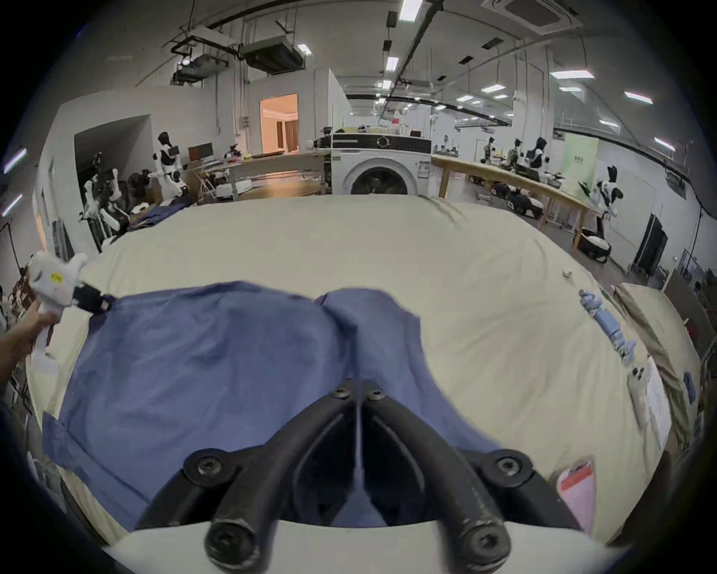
Relative to the camera, the point at 440,358 sits at a depth of 22.7 centimeters.
From the viewpoint of this photo, the point at 400,295 is 31.5 centimeters away.
Measured point to point, the point at 440,358 and the point at 420,444 are 17.9 centimeters apart.
The point at 483,181 lies at roughly 483.2 centimeters from the camera.
In camera coordinates, the point at 252,394 has a depth of 17.8 centimeters.
The vector from the point at 235,355 to the point at 483,181 has a length of 664.5 centimeters.
